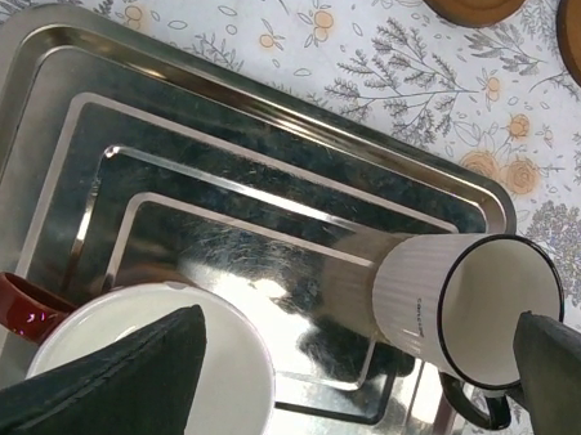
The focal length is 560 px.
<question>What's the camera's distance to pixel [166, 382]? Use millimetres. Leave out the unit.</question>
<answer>124</answer>
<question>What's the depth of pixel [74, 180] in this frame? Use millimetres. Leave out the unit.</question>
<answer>332</answer>
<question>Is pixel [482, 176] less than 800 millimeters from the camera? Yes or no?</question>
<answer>Yes.</answer>
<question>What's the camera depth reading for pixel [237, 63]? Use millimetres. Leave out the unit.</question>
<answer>360</answer>
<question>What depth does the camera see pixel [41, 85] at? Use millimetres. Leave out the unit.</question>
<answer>329</answer>
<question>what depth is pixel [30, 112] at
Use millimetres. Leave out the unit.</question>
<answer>327</answer>
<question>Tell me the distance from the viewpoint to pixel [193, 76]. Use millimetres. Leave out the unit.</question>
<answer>345</answer>
